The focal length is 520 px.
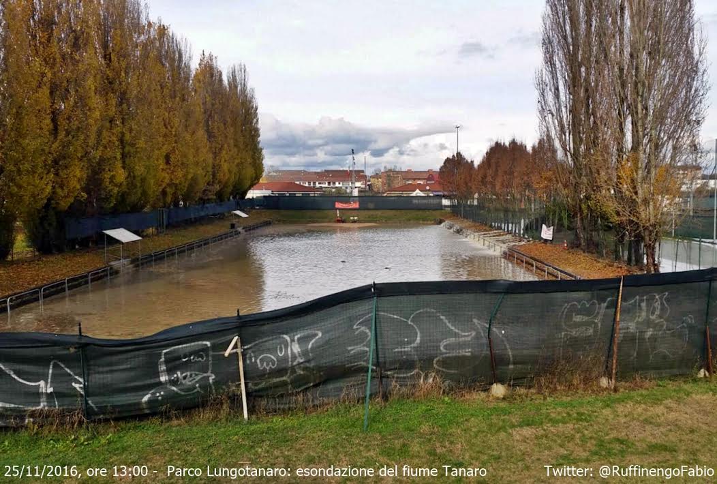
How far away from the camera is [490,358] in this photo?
269 inches

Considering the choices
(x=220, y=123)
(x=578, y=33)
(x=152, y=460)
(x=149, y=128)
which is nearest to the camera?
(x=152, y=460)

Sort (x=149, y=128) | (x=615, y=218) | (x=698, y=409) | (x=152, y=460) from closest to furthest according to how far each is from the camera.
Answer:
(x=152, y=460), (x=698, y=409), (x=615, y=218), (x=149, y=128)

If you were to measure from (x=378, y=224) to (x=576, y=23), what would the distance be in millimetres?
33034

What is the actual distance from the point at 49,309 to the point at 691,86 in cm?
1946

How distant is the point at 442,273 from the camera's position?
2014cm

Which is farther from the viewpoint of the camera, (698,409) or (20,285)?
(20,285)

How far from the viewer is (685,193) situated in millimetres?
15023

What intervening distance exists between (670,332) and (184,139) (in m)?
29.8

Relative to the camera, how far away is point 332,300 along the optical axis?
654cm

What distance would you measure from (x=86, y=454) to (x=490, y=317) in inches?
193

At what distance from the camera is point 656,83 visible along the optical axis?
49.0 ft

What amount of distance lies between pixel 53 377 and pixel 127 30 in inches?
941

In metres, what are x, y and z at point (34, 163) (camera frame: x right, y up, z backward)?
(-10.84, 2.63, -17.38)

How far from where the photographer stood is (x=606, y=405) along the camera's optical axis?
6332mm

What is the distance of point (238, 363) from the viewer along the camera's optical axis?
629 cm

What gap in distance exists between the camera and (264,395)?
253 inches

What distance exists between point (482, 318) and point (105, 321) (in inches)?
408

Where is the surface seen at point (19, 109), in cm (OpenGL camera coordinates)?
(-1099, 430, -1683)

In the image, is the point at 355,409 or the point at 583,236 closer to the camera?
the point at 355,409

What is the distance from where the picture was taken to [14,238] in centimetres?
1923

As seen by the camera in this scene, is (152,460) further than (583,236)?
No

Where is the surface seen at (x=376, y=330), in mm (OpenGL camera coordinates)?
(231, -1129, -6641)
